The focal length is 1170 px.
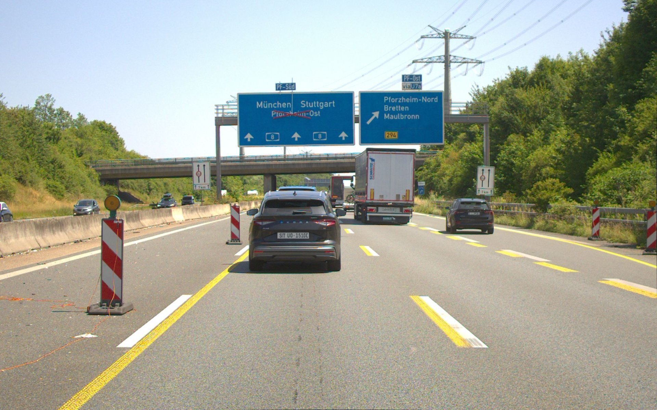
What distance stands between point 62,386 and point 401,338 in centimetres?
422

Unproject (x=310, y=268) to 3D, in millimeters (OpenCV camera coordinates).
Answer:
(-324, 1370, 24023)

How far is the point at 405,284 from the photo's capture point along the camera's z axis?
19.9m

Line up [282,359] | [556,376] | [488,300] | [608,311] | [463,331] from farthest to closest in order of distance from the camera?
[488,300] → [608,311] → [463,331] → [282,359] → [556,376]

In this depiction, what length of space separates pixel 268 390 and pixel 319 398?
541mm

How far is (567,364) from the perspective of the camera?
1073cm

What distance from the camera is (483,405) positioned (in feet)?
27.8

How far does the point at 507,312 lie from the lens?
1530 centimetres

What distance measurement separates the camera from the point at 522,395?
8905mm

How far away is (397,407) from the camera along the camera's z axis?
8.41 metres

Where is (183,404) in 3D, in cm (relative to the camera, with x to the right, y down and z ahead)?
(-103, 147, 849)

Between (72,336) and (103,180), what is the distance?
123 inches

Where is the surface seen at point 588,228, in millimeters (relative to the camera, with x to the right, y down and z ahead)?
(10597, 1114, 47469)

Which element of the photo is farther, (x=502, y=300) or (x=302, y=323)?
(x=502, y=300)

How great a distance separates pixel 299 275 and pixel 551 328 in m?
8.84

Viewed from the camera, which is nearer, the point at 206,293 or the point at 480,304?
the point at 480,304

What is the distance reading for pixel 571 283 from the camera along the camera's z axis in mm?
20817

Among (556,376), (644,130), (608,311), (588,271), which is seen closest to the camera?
(556,376)

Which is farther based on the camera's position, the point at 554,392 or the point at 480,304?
the point at 480,304

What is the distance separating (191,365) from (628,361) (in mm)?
4084

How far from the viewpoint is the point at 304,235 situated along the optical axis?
2206 centimetres

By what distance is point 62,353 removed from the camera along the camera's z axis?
1098cm

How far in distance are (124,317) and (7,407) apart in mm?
6187
